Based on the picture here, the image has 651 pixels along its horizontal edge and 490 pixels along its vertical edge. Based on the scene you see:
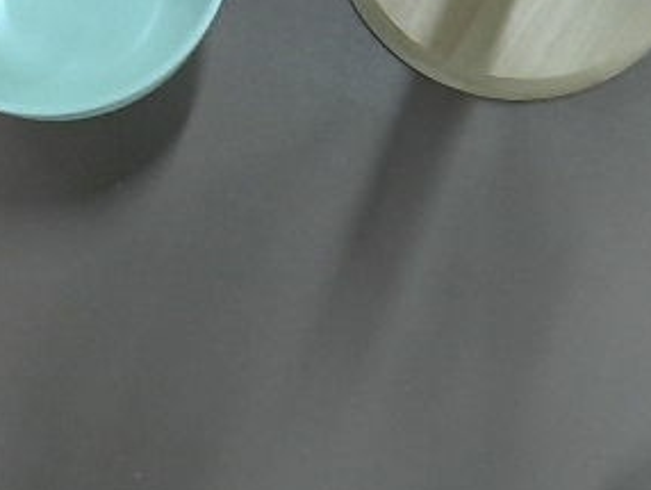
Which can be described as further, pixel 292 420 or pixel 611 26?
pixel 611 26

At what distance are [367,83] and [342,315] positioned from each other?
95 mm

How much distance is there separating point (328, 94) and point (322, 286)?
0.257 feet

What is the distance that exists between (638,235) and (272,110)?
0.15 meters

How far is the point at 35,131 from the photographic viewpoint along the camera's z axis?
0.42 m

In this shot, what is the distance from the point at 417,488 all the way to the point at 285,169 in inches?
5.37

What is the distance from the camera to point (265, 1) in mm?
440

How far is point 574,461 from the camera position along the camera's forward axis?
16.36 inches

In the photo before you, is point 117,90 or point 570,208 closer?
point 117,90

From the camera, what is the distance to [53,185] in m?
0.42

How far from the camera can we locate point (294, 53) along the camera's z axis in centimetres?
43.7

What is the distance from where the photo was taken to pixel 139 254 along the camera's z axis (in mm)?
417

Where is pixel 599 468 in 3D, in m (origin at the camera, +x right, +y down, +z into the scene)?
(0.105, 0.087, 0.416)

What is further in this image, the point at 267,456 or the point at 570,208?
the point at 570,208

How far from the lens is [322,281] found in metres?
0.42

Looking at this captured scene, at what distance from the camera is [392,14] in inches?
16.98

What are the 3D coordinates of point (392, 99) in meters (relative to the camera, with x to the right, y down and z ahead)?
(0.026, -0.059, 0.436)

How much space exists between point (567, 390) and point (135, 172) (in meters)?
0.19

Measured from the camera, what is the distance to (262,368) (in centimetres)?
41.3

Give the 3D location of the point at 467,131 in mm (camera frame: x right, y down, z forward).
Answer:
(56, -45, 436)

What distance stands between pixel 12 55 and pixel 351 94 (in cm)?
13.7
